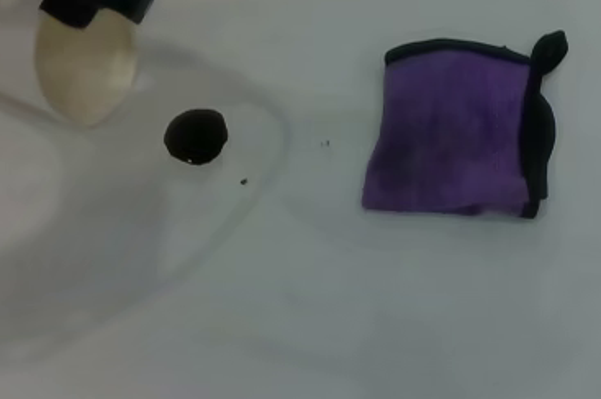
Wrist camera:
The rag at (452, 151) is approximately 10.4 cm in width.
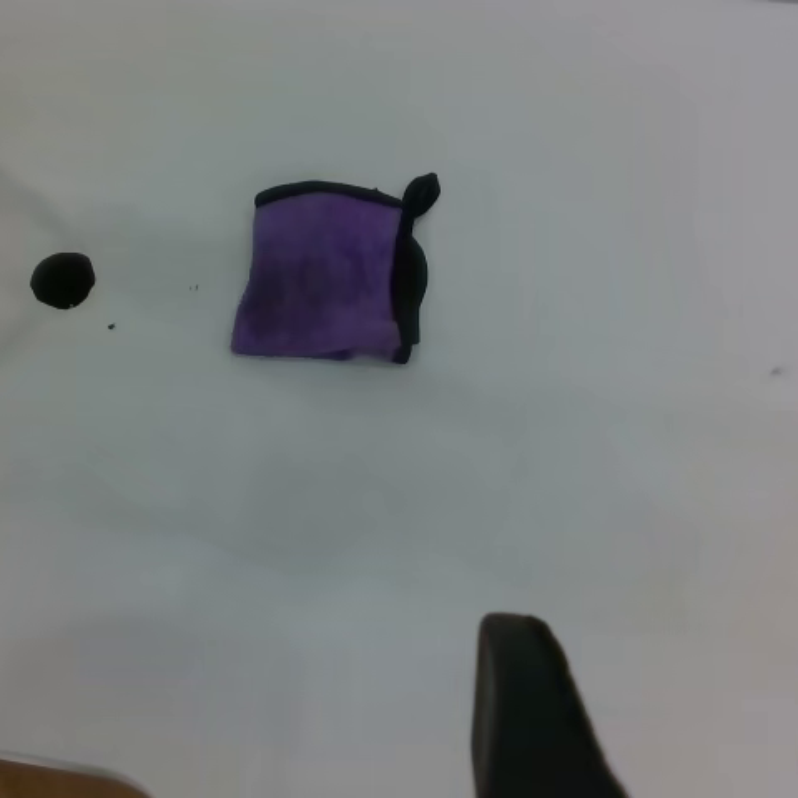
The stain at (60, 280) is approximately 3.8 cm in width.
